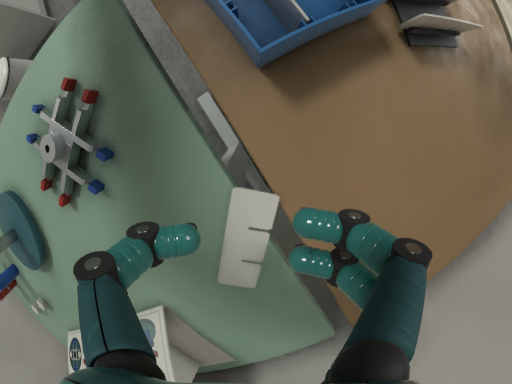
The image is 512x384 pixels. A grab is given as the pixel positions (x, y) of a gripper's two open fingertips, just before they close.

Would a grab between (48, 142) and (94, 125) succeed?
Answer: Yes

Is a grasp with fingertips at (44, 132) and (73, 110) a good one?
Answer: Yes

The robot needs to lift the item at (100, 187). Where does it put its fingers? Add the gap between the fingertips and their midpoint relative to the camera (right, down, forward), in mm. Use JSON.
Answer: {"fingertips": [[46, 129], [86, 157]], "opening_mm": 85, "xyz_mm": [-228, -59, 183]}

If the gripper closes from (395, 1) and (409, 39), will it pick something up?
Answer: No

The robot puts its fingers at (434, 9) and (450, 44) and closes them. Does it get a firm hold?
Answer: Yes

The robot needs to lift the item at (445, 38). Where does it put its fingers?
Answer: [[445, 14], [463, 42]]

